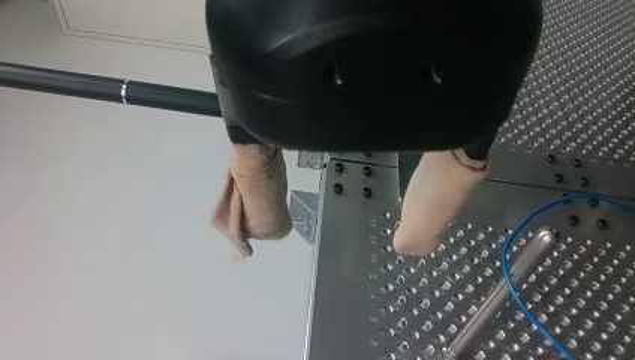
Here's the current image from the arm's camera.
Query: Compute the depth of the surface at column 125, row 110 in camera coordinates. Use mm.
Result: Its depth is about 1504 millimeters.
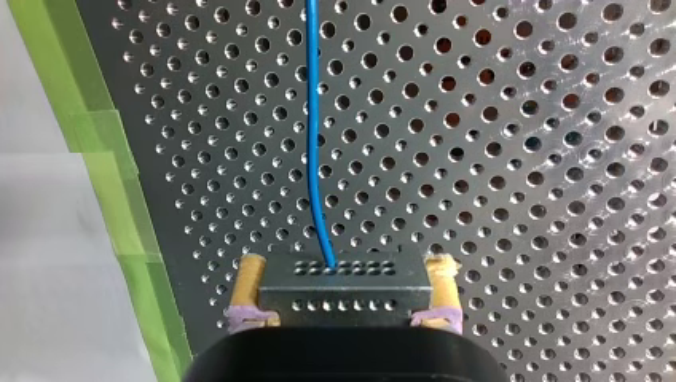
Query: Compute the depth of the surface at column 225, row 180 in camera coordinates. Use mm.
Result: Its depth is about 318 millimeters.
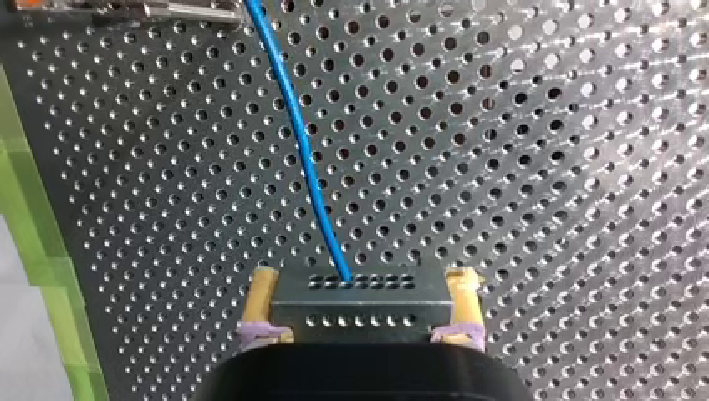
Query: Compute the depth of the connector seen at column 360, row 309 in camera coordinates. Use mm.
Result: Its depth is about 112 millimeters.
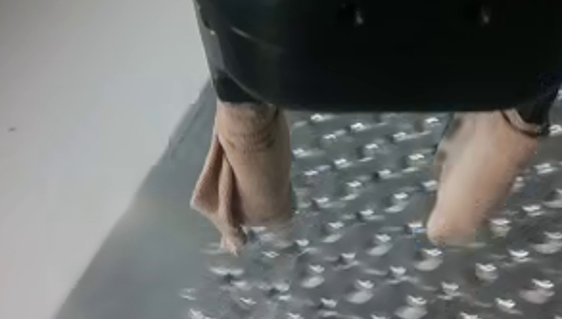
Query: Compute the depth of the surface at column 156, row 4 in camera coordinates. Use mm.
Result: Its depth is about 341 millimeters.
